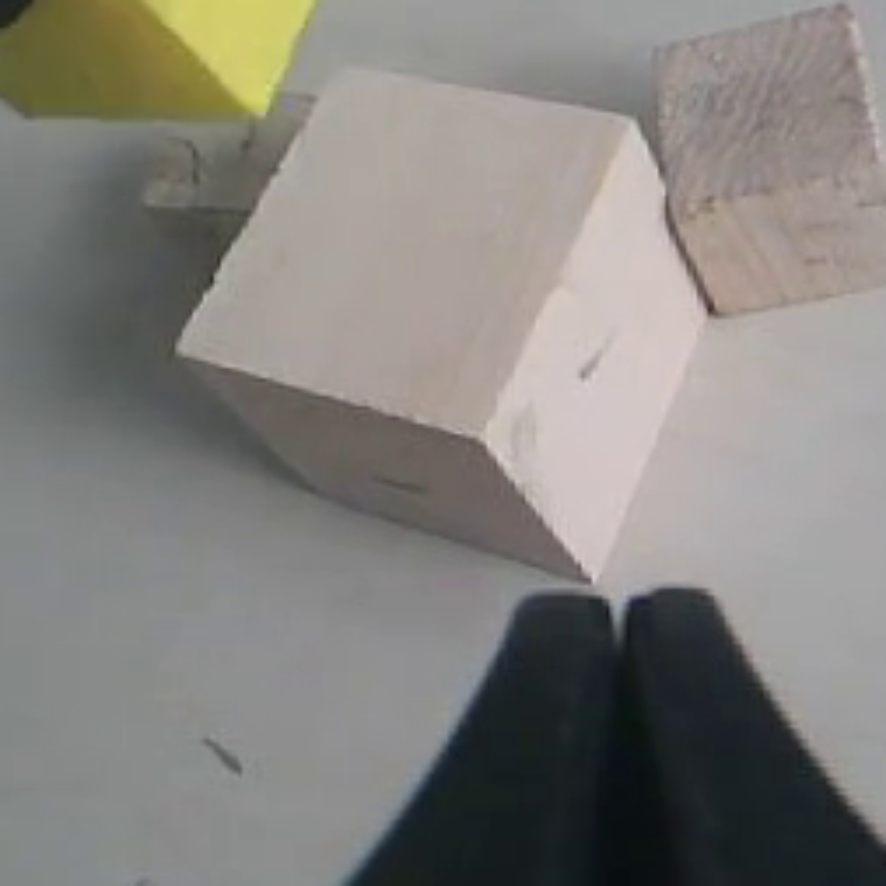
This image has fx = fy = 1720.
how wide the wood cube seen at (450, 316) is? 11.0 cm.
